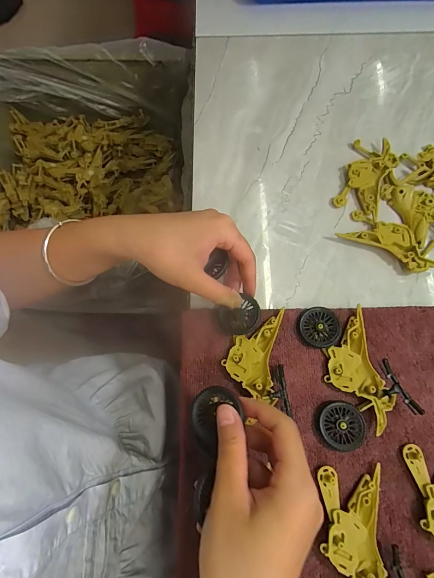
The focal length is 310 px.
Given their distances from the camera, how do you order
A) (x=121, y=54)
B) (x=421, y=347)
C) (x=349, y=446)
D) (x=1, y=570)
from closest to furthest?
(x=1, y=570), (x=349, y=446), (x=421, y=347), (x=121, y=54)

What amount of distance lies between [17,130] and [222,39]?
48.1cm

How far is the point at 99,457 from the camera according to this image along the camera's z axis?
0.942ft

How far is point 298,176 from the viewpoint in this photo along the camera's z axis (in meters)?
0.348

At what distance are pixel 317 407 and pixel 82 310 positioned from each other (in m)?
0.464

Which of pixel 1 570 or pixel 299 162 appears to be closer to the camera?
pixel 1 570

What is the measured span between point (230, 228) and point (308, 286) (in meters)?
0.112

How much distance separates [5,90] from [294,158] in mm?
576

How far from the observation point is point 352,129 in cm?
36.8

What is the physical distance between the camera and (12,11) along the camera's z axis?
1.680 meters

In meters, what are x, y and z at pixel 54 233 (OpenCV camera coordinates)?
(-0.135, -0.047, 0.256)

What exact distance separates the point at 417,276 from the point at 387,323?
65 millimetres

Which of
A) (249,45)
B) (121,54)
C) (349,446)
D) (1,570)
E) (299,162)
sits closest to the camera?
(1,570)

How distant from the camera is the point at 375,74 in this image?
0.393 m

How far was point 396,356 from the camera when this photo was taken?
0.276m

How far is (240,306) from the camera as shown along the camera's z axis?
0.279 metres

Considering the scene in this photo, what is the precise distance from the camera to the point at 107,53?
550 mm

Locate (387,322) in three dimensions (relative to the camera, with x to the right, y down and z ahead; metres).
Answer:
(0.158, 0.031, 0.285)

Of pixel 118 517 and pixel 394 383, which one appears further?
pixel 118 517

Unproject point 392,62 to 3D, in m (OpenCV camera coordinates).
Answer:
(0.227, -0.295, 0.398)

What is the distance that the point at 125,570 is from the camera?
0.952 feet

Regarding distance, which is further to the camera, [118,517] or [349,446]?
[118,517]

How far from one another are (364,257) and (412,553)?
24.7 cm
